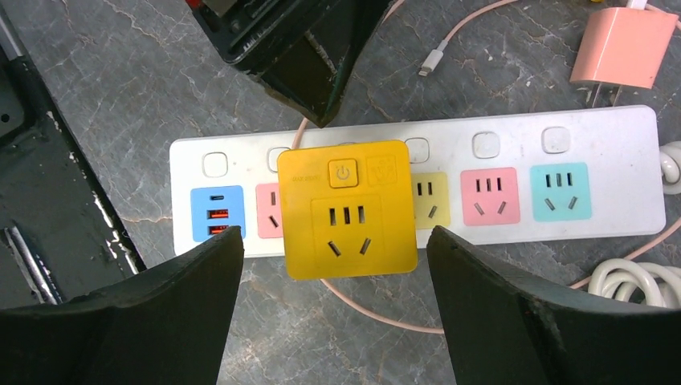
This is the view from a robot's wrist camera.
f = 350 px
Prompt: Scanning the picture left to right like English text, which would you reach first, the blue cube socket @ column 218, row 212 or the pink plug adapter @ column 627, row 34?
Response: The blue cube socket.

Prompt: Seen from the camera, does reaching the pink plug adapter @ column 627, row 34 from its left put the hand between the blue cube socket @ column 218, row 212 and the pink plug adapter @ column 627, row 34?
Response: Yes.

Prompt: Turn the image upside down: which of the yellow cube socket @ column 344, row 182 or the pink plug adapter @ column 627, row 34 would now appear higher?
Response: The yellow cube socket.

